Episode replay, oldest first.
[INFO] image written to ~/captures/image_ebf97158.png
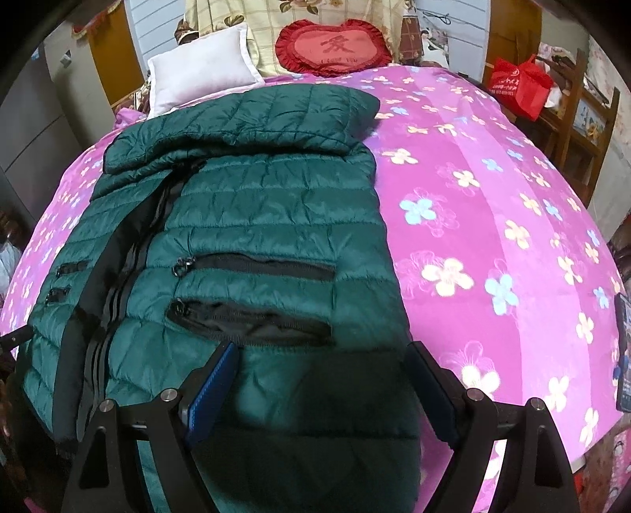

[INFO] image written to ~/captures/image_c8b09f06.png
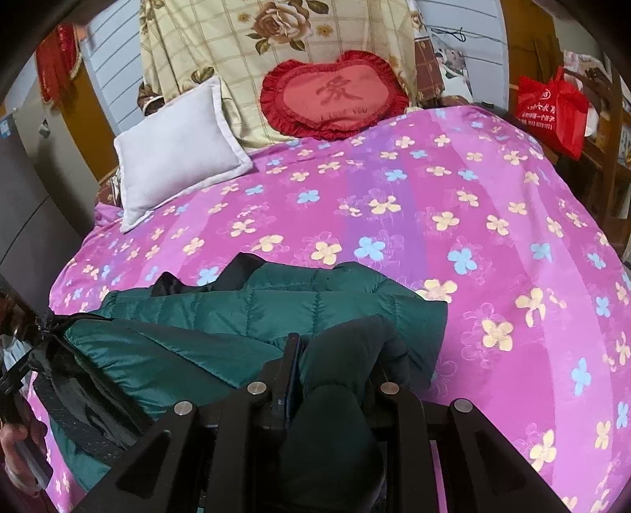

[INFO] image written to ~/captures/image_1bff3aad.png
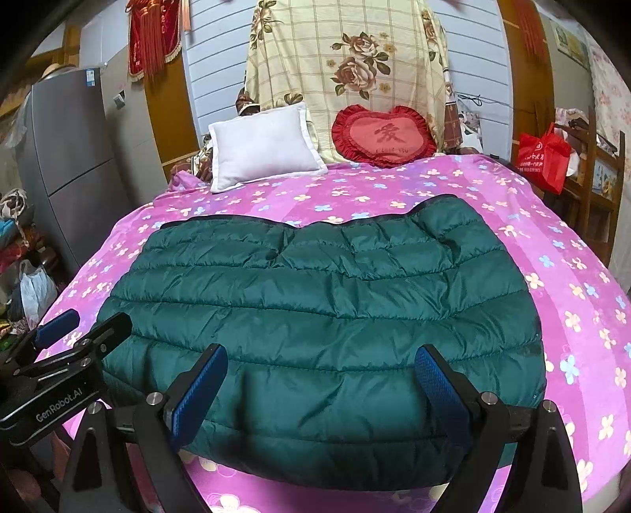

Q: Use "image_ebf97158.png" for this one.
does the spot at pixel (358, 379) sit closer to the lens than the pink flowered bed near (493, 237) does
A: yes
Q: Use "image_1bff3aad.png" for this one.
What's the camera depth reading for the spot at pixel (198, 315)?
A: 16.6cm
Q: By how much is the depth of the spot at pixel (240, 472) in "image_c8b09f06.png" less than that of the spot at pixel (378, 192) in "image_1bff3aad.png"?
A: 53.7cm
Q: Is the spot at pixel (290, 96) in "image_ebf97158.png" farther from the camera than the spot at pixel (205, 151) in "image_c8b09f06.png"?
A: no
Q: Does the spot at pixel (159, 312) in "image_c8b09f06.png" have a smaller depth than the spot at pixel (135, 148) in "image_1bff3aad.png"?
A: yes
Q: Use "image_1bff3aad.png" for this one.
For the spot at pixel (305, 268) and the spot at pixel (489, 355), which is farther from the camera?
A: the spot at pixel (305, 268)
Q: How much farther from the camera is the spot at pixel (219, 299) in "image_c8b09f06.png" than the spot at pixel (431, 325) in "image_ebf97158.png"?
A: 4.3cm
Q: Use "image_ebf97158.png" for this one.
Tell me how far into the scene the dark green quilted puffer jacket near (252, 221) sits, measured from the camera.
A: 18.8cm
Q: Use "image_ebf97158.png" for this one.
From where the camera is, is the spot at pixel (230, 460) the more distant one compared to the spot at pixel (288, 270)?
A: no
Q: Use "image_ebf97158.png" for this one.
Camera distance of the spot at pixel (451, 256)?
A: 18.8cm
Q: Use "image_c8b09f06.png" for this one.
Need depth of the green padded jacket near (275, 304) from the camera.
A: 18.7cm
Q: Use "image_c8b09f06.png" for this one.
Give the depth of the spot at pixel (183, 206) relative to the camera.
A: 50.2cm
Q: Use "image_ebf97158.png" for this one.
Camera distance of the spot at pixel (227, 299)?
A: 14.8cm
